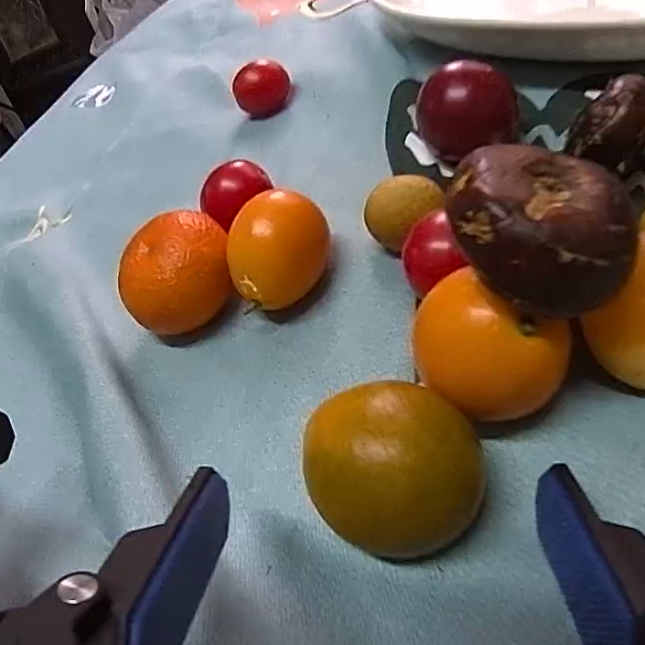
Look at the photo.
- Sliding the yellow fruit at (392, 458) toward the dark brown wrinkled fruit at (545, 227)? Push it left or right, as the camera sees it?
= right
- If a box is put right beside the dark brown wrinkled fruit at (545, 227) on its left-hand side in the picture, is it horizontally closer to the yellow fruit at (392, 458) than the dark brown wrinkled fruit at (545, 227) is?
= yes
- If the photo were flipped upside down, which of the yellow fruit at (392, 458) or the dark brown wrinkled fruit at (545, 227) would end up nearer the top edge?
= the yellow fruit
